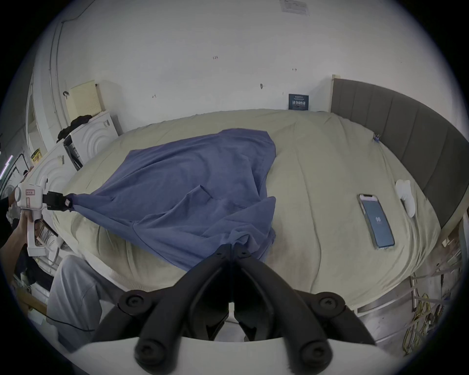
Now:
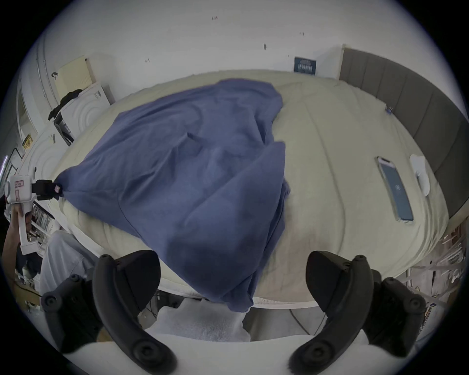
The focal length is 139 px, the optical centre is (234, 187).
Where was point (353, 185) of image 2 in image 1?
[332, 226]
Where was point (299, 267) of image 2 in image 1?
hidden
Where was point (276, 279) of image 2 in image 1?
hidden
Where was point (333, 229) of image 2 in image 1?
[310, 265]
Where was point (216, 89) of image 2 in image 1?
[218, 139]
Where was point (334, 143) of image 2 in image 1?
[318, 190]
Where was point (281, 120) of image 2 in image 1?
[274, 172]
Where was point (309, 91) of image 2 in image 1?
[301, 134]
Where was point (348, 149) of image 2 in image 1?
[331, 193]
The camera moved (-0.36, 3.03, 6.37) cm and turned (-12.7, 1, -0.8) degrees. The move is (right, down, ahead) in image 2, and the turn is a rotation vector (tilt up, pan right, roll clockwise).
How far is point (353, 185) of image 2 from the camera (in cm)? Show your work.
Same point in image 1: (332, 226)
Lens distortion: too large to triangulate
Estimated depth ≈ 15.8 cm
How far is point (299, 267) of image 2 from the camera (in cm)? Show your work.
Same point in image 1: hidden, so can't triangulate
Estimated depth ≈ 11.5 cm
